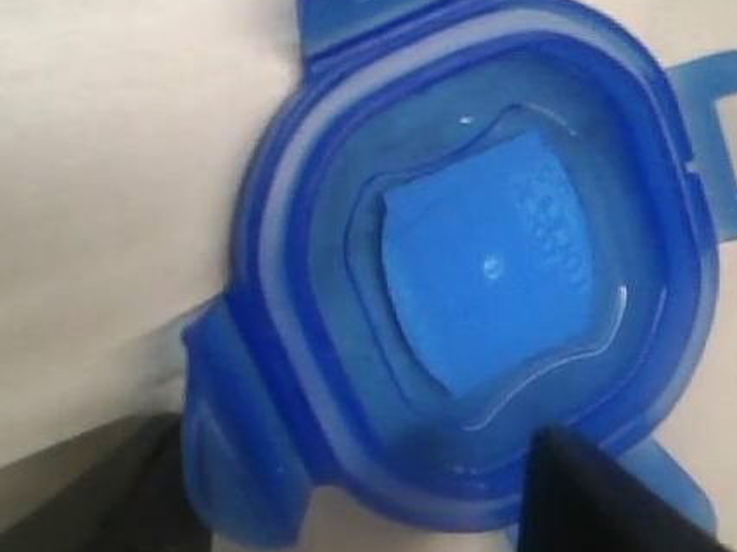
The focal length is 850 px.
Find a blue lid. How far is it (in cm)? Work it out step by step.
Pixel: (490, 206)
Edge pixels: (423, 525), (596, 12)
Apparent size = √((596 - 423)² + (525 - 12)²) = 541 px
Physical size ≈ 8.7 cm
Distance from the camera = focal length × physical size / apparent size = 850 × 8.7 / 541 = 13.7 cm
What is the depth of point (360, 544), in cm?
13.5
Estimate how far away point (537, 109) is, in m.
0.14
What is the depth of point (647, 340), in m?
0.15
